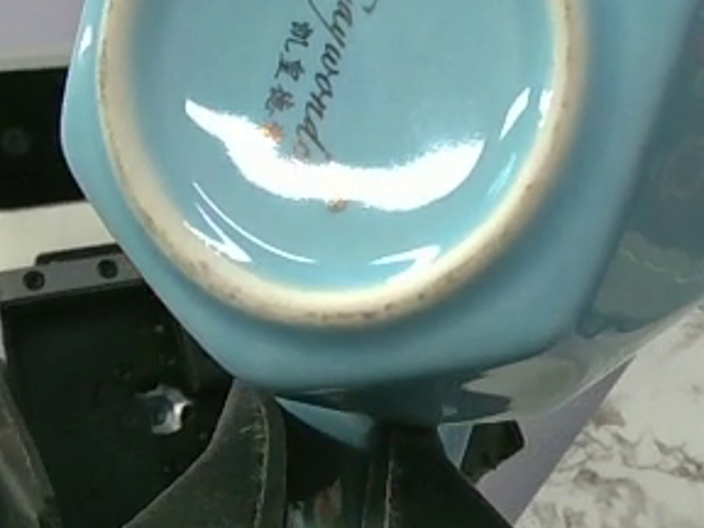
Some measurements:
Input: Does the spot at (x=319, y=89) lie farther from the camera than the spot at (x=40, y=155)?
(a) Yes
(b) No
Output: b
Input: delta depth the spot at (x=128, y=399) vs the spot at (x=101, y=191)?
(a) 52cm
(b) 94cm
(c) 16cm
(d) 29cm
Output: c
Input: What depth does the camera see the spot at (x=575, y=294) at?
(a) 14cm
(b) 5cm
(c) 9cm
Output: c
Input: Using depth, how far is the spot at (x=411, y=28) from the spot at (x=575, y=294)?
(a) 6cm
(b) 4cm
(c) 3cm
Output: c
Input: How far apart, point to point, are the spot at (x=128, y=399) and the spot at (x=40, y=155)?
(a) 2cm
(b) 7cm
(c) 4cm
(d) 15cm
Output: b
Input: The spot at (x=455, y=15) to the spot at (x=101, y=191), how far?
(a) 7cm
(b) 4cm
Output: b
